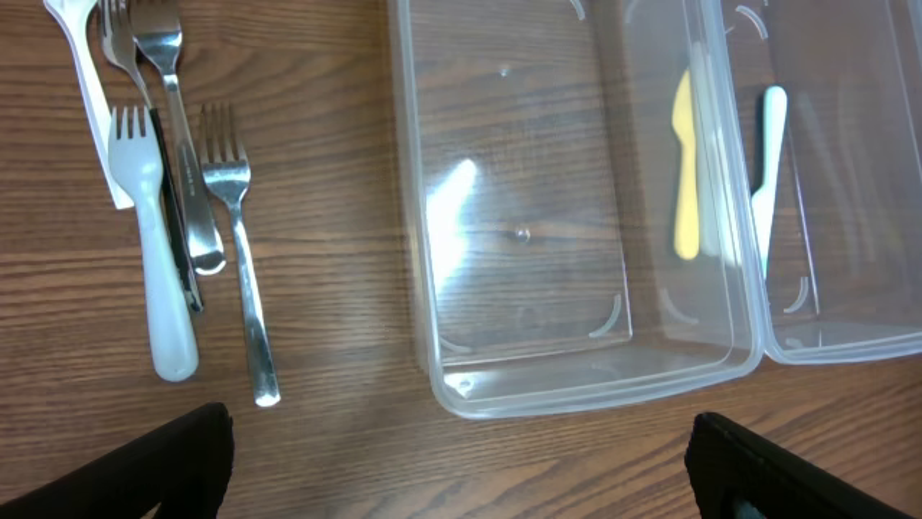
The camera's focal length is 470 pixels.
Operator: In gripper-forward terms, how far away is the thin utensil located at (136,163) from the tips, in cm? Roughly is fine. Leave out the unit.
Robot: 18
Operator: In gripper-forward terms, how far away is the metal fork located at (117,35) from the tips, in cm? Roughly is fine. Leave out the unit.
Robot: 23
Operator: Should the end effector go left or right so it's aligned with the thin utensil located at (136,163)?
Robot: left
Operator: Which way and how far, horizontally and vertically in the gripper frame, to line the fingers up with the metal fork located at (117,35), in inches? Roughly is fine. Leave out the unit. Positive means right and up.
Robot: [-8, 3]
